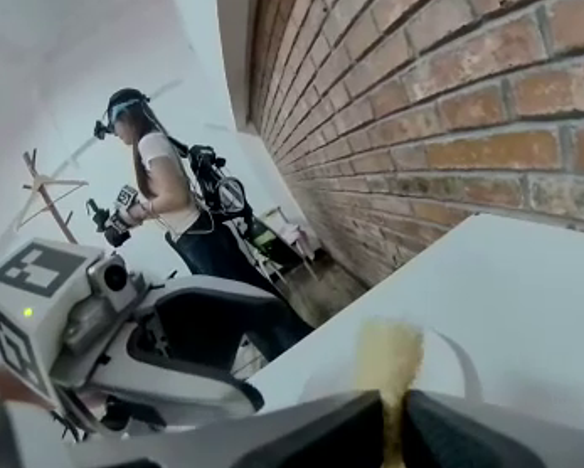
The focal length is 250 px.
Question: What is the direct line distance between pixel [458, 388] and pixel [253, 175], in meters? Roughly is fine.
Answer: 2.48m

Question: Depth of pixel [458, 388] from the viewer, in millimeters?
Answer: 136mm

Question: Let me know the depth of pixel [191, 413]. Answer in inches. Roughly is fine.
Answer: 4in

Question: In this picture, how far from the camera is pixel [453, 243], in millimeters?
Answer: 299mm

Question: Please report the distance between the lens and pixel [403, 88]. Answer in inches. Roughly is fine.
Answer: 14in

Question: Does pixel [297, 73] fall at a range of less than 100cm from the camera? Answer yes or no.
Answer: Yes

